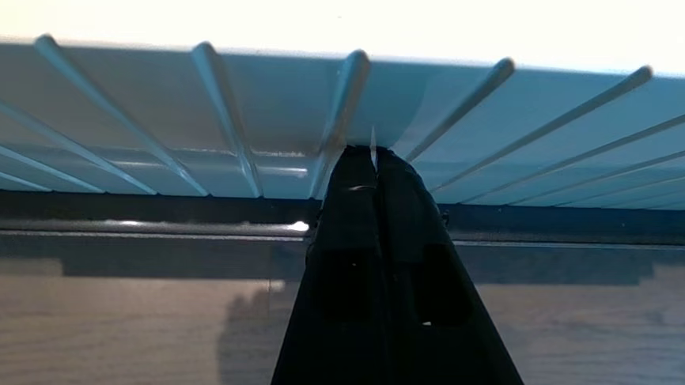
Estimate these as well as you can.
Estimate the distance between the camera and the spot at (557, 308). Answer: 19.6 inches
Distance between the spot at (533, 356) and the spot at (221, 303) please Answer: 11.8 inches
I want to know how far the spot at (614, 261) is from the camera. Answer: 20.1 inches
Let me know the depth of the spot at (533, 356). Answer: 19.3 inches
Between the spot at (549, 260) and the spot at (557, 308), how far is it? Answer: 1.8 inches
Camera distance of the spot at (649, 375)? Answer: 19.7 inches
